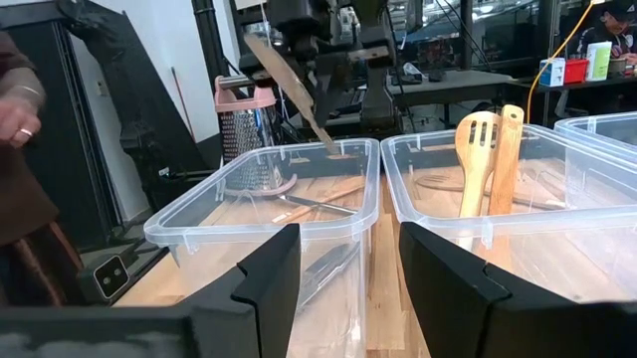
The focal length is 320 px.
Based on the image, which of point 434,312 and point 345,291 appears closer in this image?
point 434,312

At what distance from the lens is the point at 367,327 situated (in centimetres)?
32.0

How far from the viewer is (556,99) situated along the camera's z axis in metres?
2.568

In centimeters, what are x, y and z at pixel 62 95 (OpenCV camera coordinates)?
(-201.6, -65.4, 248.2)

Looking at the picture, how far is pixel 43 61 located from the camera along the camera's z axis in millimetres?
2459

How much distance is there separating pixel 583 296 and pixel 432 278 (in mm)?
216

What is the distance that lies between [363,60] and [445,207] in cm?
27.9

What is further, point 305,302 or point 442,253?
point 305,302

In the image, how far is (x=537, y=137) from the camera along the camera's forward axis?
376 millimetres

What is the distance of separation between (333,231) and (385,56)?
241mm

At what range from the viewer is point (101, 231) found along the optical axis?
2768mm

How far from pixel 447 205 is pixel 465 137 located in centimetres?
17.0

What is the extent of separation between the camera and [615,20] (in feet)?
8.304

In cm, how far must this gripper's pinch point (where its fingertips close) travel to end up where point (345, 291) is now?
16.4

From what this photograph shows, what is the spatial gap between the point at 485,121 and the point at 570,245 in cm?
22.9

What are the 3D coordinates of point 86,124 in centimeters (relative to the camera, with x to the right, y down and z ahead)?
(-190.6, -44.7, 258.8)

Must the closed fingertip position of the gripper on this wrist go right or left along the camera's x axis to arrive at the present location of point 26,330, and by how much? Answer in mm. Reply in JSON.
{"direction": "left", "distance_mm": 44}

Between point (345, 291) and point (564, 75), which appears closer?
point (345, 291)

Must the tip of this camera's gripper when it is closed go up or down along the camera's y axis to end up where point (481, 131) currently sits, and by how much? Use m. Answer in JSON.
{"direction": "up", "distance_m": 0.077}

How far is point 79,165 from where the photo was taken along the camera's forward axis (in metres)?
2.611

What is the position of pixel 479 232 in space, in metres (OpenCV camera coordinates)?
(0.098, 0.032, 0.198)

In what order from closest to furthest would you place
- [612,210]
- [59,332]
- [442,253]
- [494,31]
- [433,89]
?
[59,332]
[442,253]
[612,210]
[433,89]
[494,31]

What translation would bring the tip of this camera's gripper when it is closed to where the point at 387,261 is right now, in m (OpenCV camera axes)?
(0.076, 0.087, 0.312)

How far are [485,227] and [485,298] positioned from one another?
15.3cm

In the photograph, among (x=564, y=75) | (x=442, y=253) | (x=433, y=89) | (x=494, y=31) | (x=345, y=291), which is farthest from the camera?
(x=494, y=31)

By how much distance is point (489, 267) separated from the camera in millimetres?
73

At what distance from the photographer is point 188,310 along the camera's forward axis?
0.118 feet
